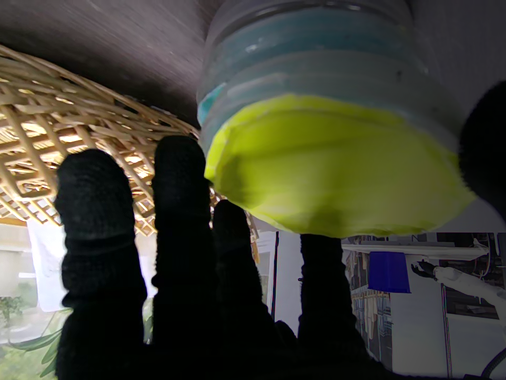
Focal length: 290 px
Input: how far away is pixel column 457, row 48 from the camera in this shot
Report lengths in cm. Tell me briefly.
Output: Roughly 13.3 centimetres.
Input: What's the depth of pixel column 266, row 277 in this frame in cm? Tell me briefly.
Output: 145.0 centimetres or so.
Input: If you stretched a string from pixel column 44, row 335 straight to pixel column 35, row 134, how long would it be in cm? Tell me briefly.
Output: Straight line: 51.2 centimetres.
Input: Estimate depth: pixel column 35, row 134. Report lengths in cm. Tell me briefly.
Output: Around 11.6 centimetres.
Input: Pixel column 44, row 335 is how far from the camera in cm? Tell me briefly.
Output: The camera is 46.1 centimetres from pixel column 44, row 335.
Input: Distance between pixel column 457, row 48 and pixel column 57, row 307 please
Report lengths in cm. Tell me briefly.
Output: Roughly 61.7 centimetres.
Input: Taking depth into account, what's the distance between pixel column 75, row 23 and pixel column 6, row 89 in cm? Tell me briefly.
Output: Roughly 4.1 centimetres in a straight line.
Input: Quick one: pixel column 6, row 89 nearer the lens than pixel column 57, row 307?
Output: yes
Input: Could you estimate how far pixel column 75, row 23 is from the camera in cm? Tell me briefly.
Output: Looks like 11.7 centimetres.
